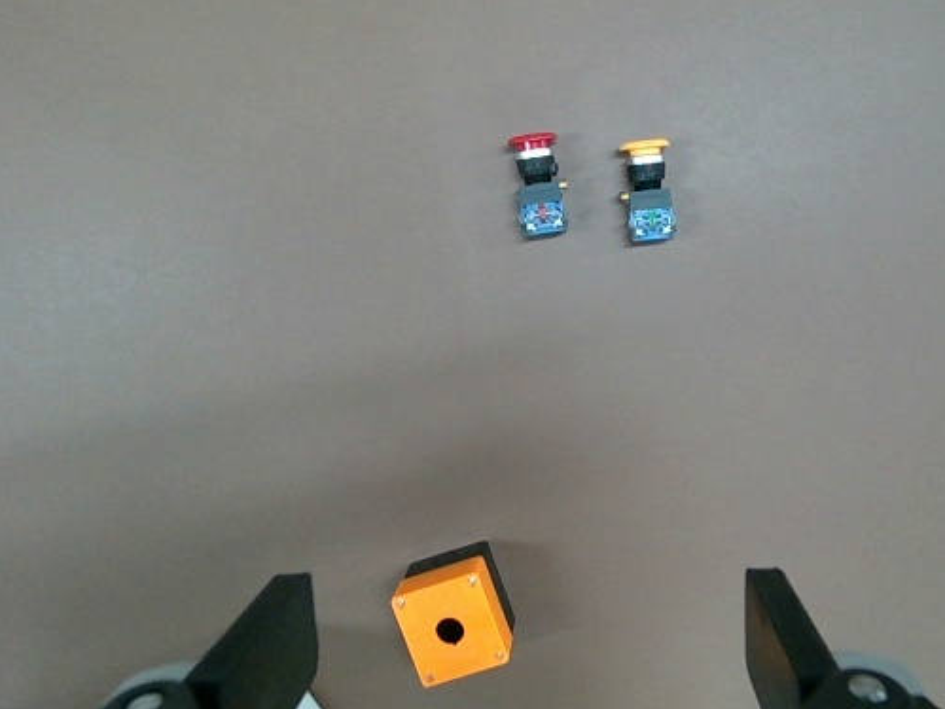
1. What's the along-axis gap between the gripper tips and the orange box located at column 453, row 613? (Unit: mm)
roughly 379mm
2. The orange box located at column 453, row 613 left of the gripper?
yes
